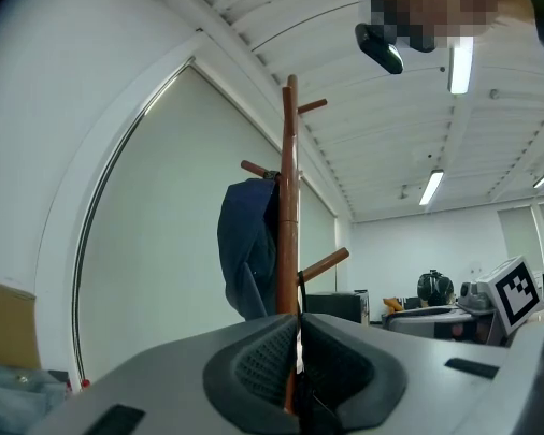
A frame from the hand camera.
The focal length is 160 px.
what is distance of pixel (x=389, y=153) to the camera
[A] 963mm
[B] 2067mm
[B] 2067mm
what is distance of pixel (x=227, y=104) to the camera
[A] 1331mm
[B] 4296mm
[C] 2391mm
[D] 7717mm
[A] 1331mm
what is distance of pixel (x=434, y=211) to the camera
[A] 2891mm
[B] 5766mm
[A] 2891mm
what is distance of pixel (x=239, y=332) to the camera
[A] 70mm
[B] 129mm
[A] 70mm
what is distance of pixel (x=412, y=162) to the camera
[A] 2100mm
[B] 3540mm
[A] 2100mm
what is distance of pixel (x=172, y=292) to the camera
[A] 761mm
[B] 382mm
[A] 761mm
